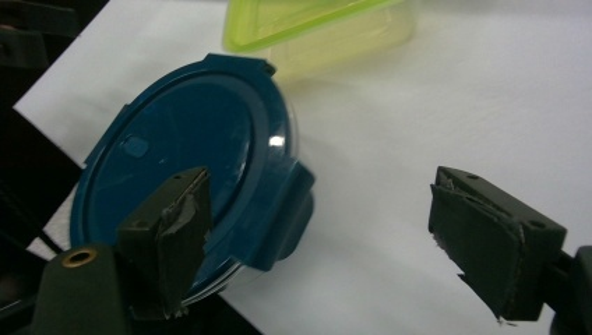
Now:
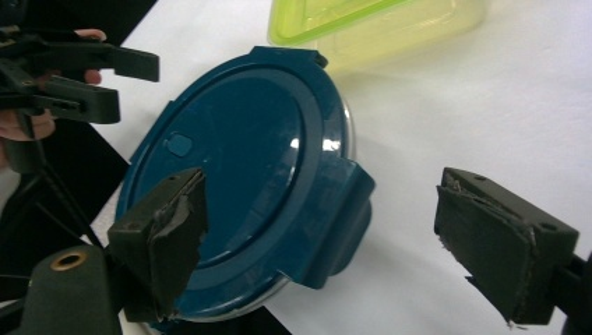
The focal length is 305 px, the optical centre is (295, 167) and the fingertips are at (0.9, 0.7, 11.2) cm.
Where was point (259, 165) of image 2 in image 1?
[212, 164]
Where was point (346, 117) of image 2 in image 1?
[291, 121]
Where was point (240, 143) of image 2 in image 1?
[195, 144]
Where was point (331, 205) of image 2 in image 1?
[276, 198]
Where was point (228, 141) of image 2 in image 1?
[184, 143]
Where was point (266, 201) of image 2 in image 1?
[222, 196]
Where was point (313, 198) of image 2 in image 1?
[261, 192]
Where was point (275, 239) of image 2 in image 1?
[228, 229]
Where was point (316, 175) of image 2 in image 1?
[263, 171]
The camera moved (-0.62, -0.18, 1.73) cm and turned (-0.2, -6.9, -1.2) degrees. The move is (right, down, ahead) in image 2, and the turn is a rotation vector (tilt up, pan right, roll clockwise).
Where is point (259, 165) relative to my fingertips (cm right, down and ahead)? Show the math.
In image 1: (212, 164)
Lens distortion: small
Without the rotation = (212, 164) rotated by (0.2, 6.9, 1.2) degrees = (250, 162)
Disparity in x = 250 - 259 = -9 px, too small to triangulate
Depth by eye ≈ 14.0 cm
Right of the camera = (x - centre x) * depth / focal length = (259 - 295) * 14.0 / 305 = -1.7 cm
Down from the camera = (y - centre y) * depth / focal length = (165 - 167) * 14.0 / 305 = -0.1 cm
From the fingertips = (right, down, depth) - fingertips = (-1.7, -0.1, 14.0) - (0.9, 0.7, 11.2) = (-2.6, -0.8, 2.8) cm
Between the fingers? no
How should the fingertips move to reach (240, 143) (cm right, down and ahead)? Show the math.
In image 1: (195, 144)
Lens distortion: small
Without the rotation = (195, 144) rotated by (0.2, 6.9, 1.2) degrees = (235, 142)
Disparity in x = 235 - 240 = -5 px, too small to triangulate
Depth by eye ≈ 15.3 cm
Right of the camera = (x - centre x) * depth / focal length = (240 - 295) * 15.3 / 305 = -2.8 cm
Down from the camera = (y - centre y) * depth / focal length = (143 - 167) * 15.3 / 305 = -1.2 cm
From the fingertips = (right, down, depth) - fingertips = (-2.8, -1.2, 15.3) - (0.9, 0.7, 11.2) = (-3.7, -1.9, 4.1) cm
Between the fingers? no
